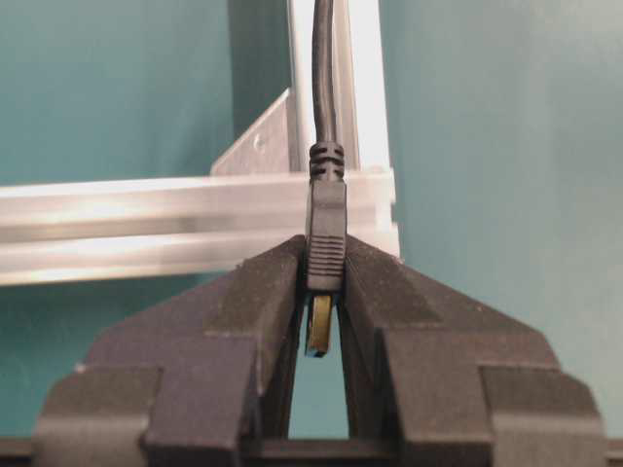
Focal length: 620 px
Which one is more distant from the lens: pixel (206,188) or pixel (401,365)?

Pixel (206,188)

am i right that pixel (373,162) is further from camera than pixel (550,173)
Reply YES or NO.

NO

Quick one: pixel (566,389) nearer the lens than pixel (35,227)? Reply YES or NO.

YES

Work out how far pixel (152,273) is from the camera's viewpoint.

19.8cm

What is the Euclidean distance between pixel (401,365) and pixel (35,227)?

15.5cm

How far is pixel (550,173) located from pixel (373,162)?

7.9cm

